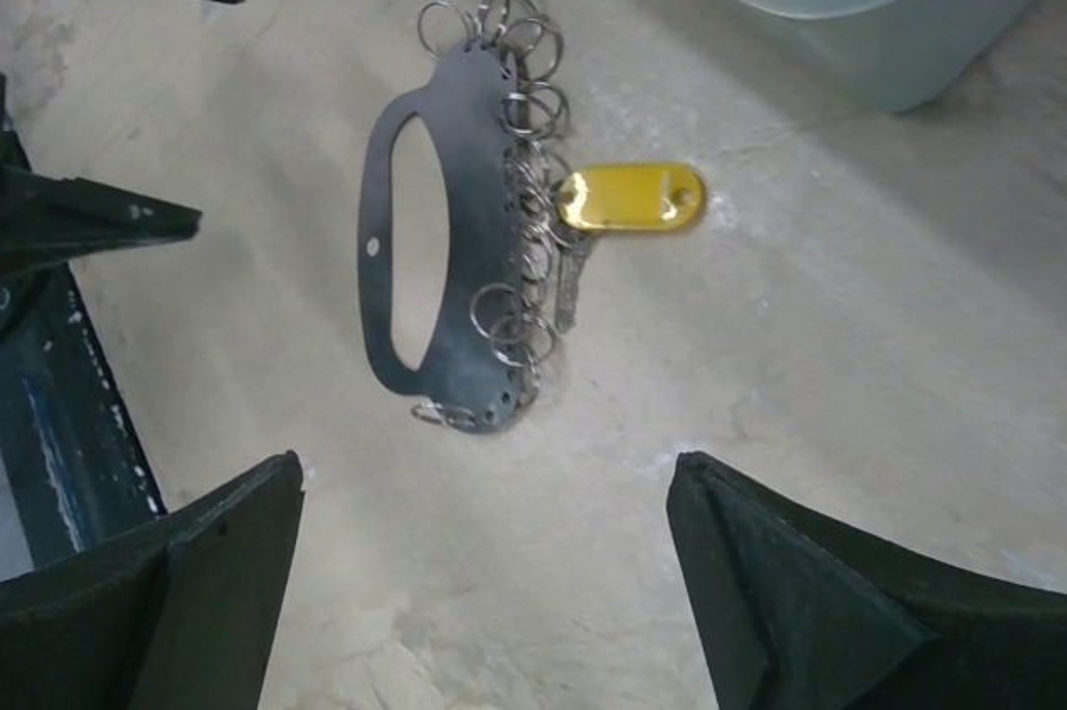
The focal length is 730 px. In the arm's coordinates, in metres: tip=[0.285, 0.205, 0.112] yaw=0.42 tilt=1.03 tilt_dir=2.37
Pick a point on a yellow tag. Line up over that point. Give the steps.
Yellow tag: pixel (645, 196)
Spot straight below the gripper: (662, 427)
Error right in the picture ≈ -0.002 m
Error up in the picture ≈ 0.076 m
Picture right, in the arm's axes = (cos(yaw), sin(yaw)) = (cos(0.42), sin(0.42)) = (0.913, 0.408)
Picture up, in the arm's axes = (-sin(yaw), cos(yaw)) = (-0.408, 0.913)
Move = error right × picture right + error up × picture up = -0.002 × (0.913, 0.408) + 0.076 × (-0.408, 0.913) = (-0.033, 0.069) m
Goal = tip + move = (0.285, 0.205) + (-0.033, 0.069) = (0.252, 0.274) m
Length of the move = √((-0.033)² + 0.069²) = 0.076 m
Lined up before the move (within 0.02 m)? 0.076 ≥ 0.02, so no
